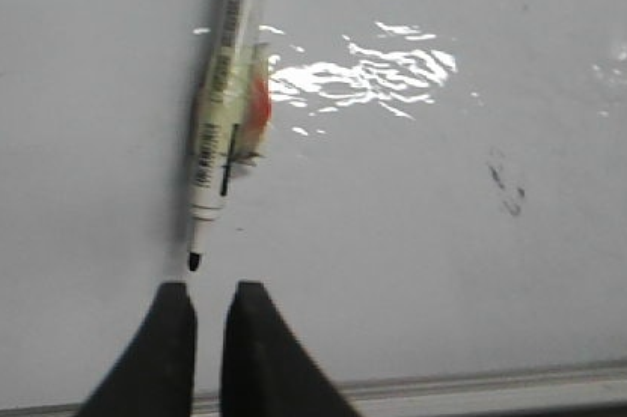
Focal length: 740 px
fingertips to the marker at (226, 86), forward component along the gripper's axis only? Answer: 15.8 cm.
